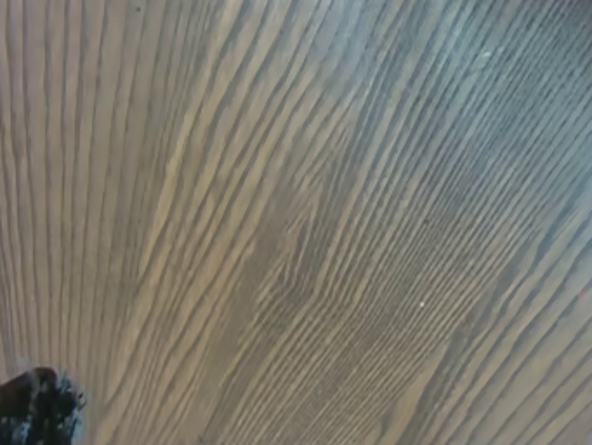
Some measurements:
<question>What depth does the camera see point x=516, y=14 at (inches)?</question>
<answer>That's 7.5 in.</answer>
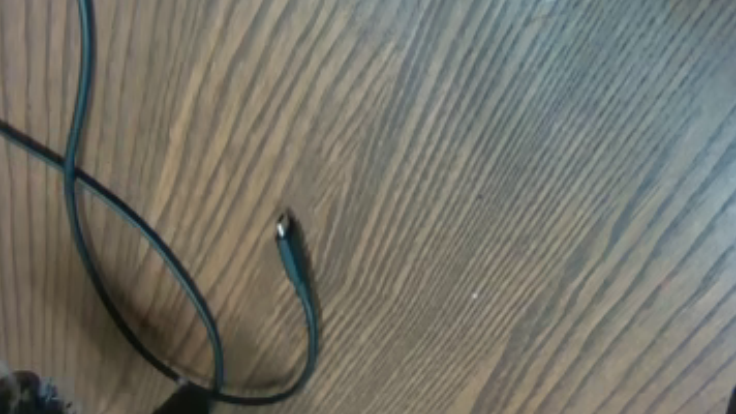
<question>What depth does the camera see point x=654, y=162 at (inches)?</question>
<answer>That's 8.8 in.</answer>
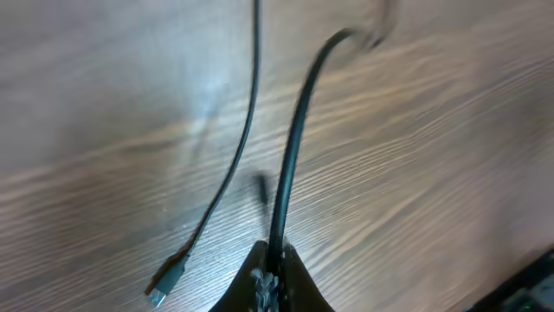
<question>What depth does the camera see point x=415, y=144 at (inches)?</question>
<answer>That's 12.4 in.</answer>
